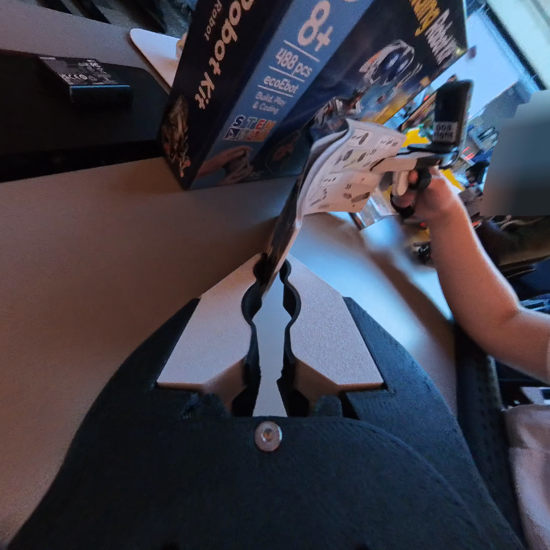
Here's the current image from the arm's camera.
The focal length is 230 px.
Next, the distance between the beige counter at (119, 238) and the surface at (306, 322). (in millimetres)
162
Compute the norm of the vector from the surface at (429, 44) to the surface at (68, 348). (in millimetres)
386
In this image, which is closer: the beige counter at (119, 238) or the surface at (171, 1)?
beige counter at (119, 238)
Guess how far the surface at (429, 44) is from the lens. (in millimetres)
222
